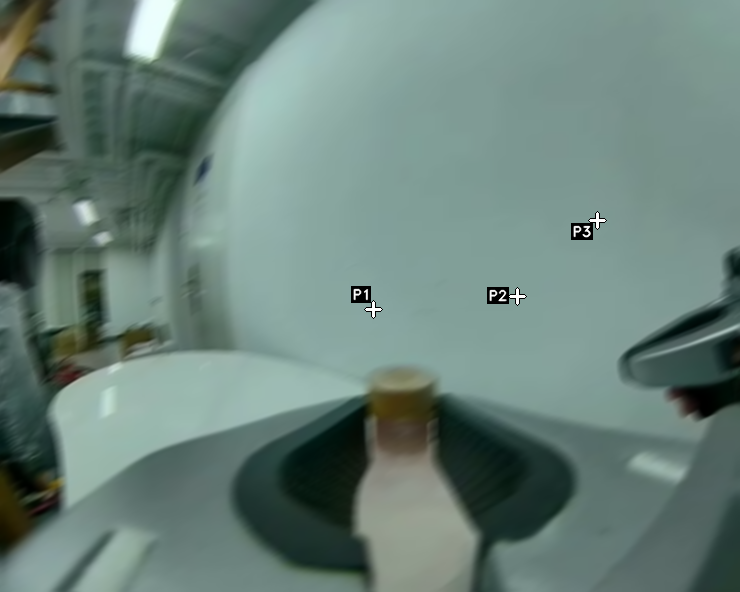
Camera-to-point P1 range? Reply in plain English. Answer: Seen from the camera, point P1 lies at a depth of 43.6 cm.
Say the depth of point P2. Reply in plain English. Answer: Measured from the camera, point P2 is 27.8 cm away.
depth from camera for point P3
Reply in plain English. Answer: From the lens, point P3 is about 20.1 cm away.
